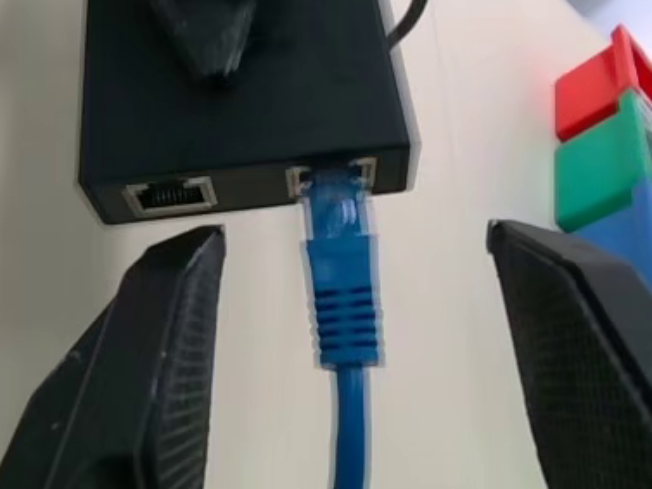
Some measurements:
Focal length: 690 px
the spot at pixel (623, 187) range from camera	49.7 cm.
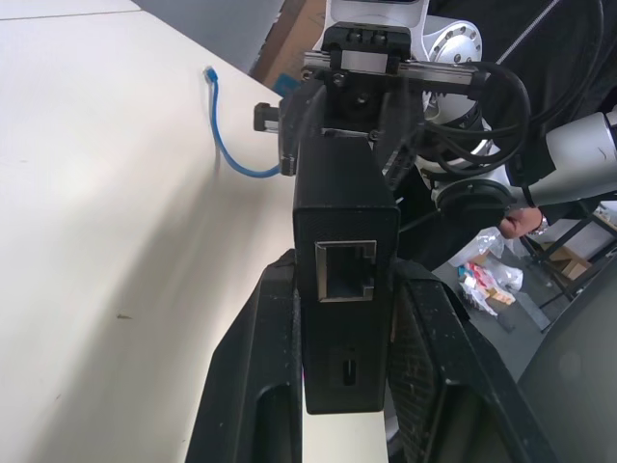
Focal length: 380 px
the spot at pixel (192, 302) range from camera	25.6 cm.
